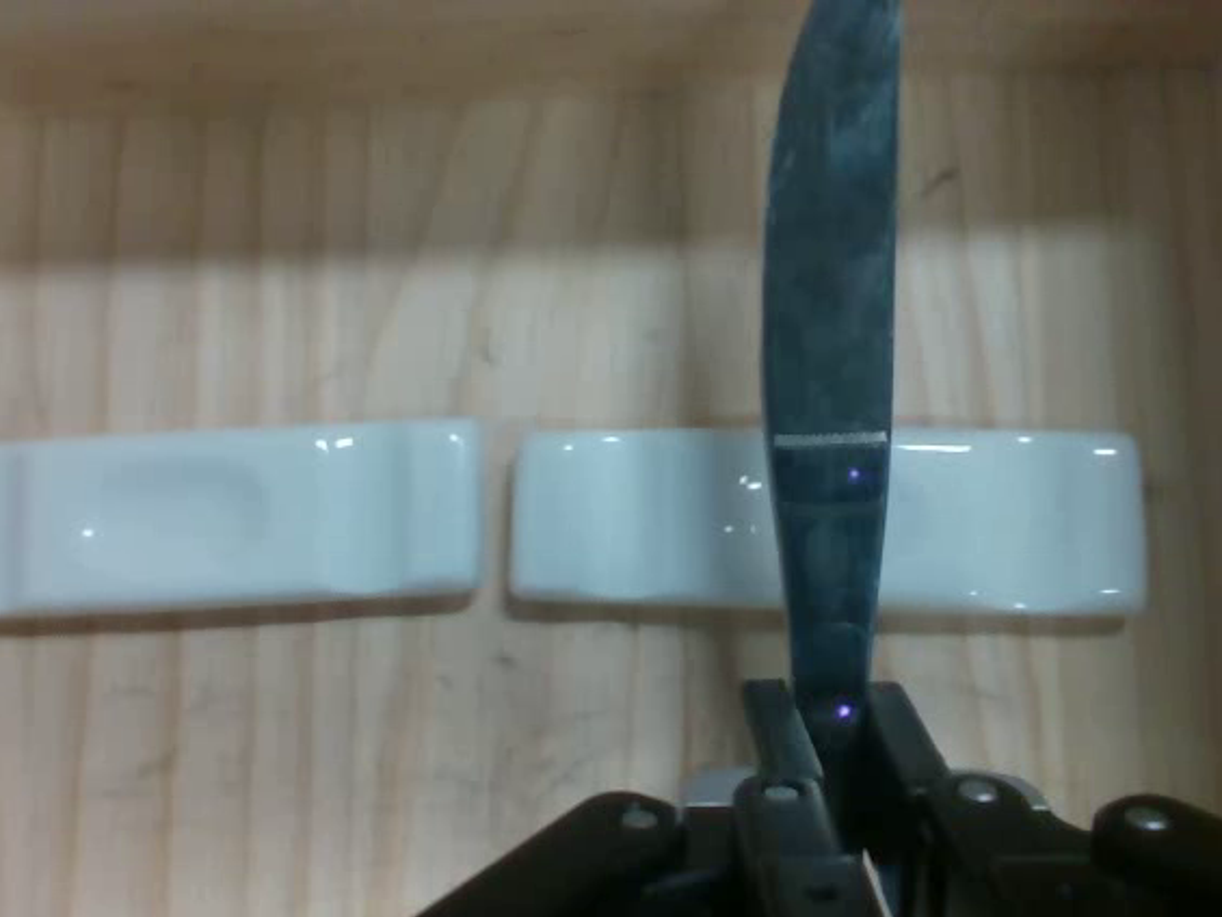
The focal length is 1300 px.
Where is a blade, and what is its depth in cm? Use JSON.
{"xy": [833, 167], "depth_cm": 17.1}
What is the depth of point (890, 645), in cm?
24.4
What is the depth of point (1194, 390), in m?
0.246
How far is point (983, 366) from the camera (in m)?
0.251
